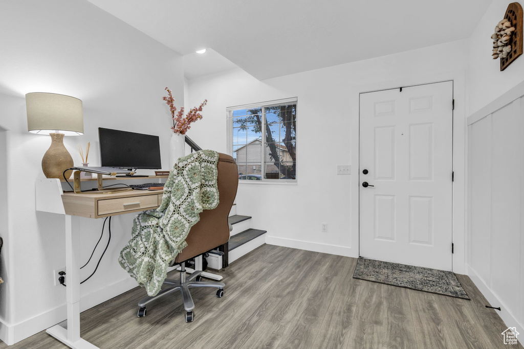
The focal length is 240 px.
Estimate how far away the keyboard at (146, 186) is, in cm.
171.0
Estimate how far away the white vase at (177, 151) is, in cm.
227.0
